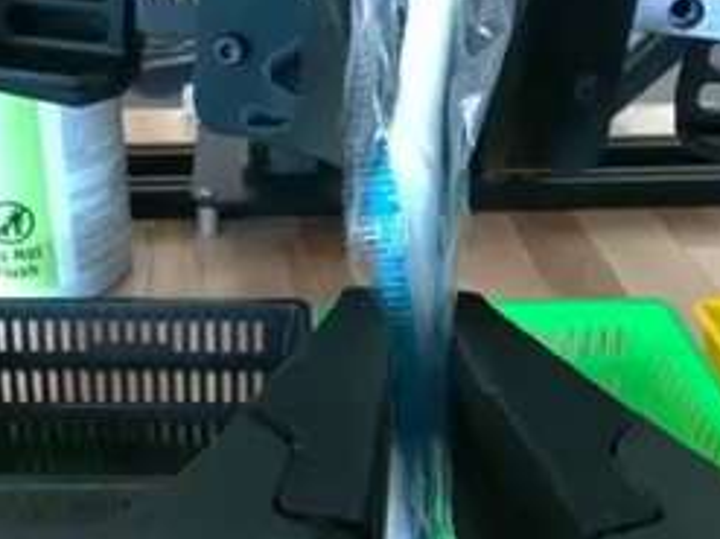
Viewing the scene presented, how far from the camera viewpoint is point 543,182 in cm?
62.2

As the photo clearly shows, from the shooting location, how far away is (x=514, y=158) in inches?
6.94

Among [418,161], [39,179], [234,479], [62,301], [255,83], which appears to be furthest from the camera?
[39,179]

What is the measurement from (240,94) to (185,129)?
0.550 meters

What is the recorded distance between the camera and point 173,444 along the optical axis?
0.431 m

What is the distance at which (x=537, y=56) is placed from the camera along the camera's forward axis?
0.167m

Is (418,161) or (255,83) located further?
(255,83)

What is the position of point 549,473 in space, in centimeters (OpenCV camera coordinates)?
(1.3, 1.4, 6.8)

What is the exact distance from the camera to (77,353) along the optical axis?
1.383 ft

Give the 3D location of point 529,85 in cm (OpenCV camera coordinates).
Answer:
(3.0, -3.3, 16.9)

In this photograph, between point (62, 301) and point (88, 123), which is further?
point (88, 123)

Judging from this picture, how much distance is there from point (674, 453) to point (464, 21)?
0.173 ft

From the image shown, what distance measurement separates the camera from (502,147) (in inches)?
6.89

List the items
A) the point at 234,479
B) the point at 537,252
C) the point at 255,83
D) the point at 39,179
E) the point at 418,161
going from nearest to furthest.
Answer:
the point at 234,479
the point at 418,161
the point at 255,83
the point at 39,179
the point at 537,252

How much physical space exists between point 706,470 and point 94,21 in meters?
0.154

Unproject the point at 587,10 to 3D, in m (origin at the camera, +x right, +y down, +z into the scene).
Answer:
(0.040, -0.045, 0.163)

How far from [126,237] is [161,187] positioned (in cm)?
8.1

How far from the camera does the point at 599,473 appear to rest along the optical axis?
0.068m

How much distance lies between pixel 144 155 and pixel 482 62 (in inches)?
22.41

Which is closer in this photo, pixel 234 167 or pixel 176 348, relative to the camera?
pixel 176 348

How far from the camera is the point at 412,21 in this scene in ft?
0.334

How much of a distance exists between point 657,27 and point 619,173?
0.478 metres

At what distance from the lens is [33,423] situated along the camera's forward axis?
42.6 centimetres
